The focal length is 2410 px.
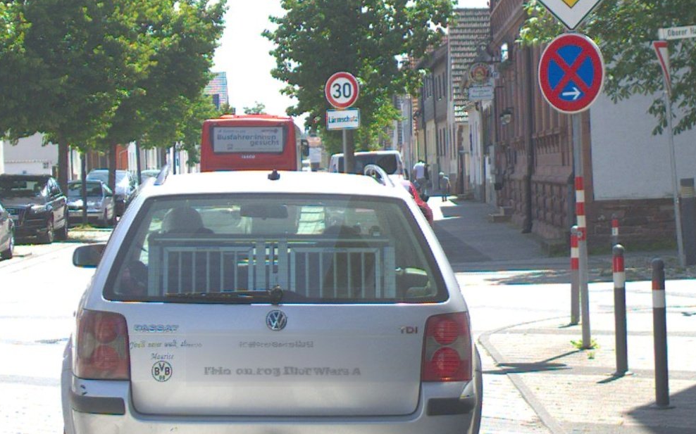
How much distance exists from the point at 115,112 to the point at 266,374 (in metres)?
56.2

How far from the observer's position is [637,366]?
17666 millimetres

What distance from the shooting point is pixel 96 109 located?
2492 inches

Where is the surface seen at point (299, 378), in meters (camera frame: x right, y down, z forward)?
(-0.18, 0.60, 8.99)

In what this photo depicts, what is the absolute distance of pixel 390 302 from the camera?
920 cm

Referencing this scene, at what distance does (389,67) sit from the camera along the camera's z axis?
41740 millimetres

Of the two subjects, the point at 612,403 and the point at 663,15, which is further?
the point at 663,15

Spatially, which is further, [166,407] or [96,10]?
[96,10]

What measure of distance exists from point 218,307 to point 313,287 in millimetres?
459

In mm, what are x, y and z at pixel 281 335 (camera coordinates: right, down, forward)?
(-247, 440, 8977)

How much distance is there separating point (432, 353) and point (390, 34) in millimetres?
32344

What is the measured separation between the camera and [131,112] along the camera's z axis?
212 feet

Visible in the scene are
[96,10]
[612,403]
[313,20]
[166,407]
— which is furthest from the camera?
[96,10]

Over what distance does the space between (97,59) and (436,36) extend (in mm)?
24441

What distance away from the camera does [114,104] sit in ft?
211

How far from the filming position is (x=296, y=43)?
4133 cm

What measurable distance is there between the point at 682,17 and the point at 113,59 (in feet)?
104

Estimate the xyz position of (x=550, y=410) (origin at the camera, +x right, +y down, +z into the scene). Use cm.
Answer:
(120, 114, 1431)

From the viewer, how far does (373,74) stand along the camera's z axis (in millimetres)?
39783

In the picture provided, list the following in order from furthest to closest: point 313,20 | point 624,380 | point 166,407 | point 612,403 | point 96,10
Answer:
point 96,10 → point 313,20 → point 624,380 → point 612,403 → point 166,407

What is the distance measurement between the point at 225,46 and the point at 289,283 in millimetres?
70496

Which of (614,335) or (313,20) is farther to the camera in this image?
(313,20)

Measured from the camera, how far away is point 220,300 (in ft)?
29.6
